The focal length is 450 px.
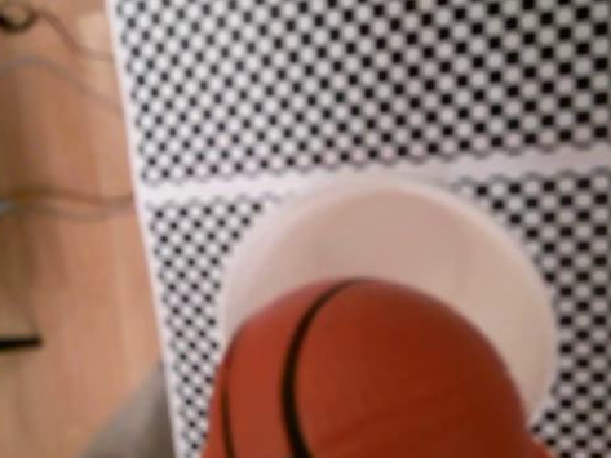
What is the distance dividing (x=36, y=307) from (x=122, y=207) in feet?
1.284

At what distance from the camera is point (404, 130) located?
213 millimetres

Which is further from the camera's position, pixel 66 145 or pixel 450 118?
pixel 66 145

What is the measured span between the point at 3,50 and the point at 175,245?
3.545 ft

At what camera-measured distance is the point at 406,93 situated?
0.685 ft

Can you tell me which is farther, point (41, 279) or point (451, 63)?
point (41, 279)

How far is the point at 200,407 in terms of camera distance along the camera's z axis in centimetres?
27.4

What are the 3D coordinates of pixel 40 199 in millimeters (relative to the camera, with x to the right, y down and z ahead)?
(-644, -73, 1104)

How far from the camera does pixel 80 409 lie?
4.061ft

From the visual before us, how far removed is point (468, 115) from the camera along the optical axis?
8.12 inches

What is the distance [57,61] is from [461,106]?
1066mm

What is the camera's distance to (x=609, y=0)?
0.598ft

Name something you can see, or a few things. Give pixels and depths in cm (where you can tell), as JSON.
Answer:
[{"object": "cup", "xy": [470, 270]}, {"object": "wooden table", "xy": [18, 281], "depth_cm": 118.2}, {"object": "basketball", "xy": [361, 405]}]

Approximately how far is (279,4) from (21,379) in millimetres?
1403

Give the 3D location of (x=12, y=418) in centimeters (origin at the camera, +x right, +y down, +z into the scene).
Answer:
(-83.4, 54.0, 130.8)

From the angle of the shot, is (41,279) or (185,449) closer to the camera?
(185,449)

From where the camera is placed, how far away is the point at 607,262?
207mm

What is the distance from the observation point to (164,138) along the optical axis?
23.8 cm
